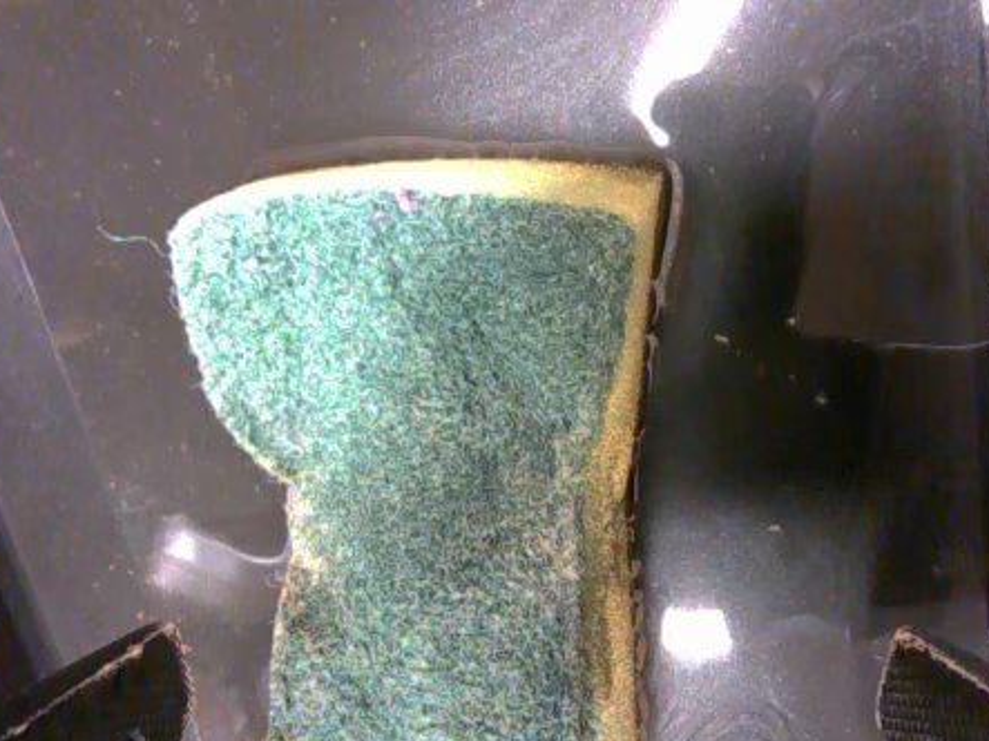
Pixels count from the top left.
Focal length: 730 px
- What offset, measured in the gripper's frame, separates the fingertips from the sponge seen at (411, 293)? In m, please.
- The end effector reaches the sponge seen at (411, 293) with its fingertips after moving 0.015 metres left, 0.046 metres up and 0.015 metres forward.
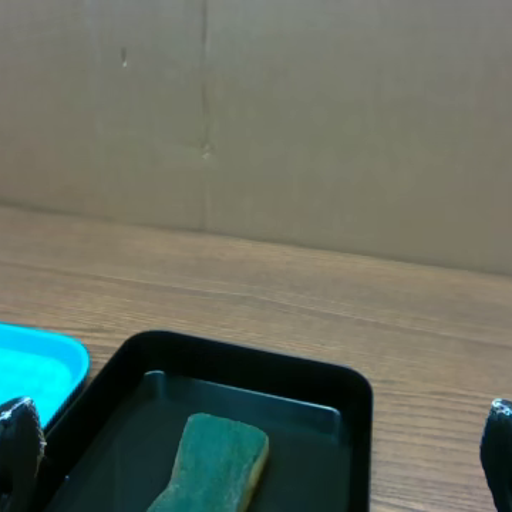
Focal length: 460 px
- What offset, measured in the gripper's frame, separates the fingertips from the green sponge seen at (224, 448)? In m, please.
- The end effector reaches the green sponge seen at (224, 448) with its fingertips after moving 0.022 metres left, 0.152 metres down and 0.133 metres forward.
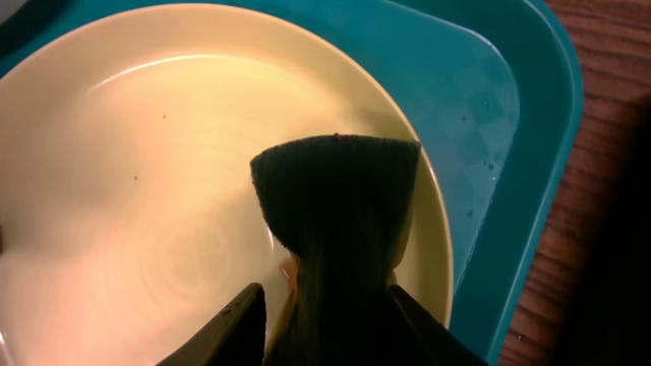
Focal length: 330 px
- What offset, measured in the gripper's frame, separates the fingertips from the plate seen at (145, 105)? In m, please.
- The end effector reaches the plate seen at (145, 105) with its fingertips after moving 0.074 metres left, 0.043 metres up and 0.066 metres forward.
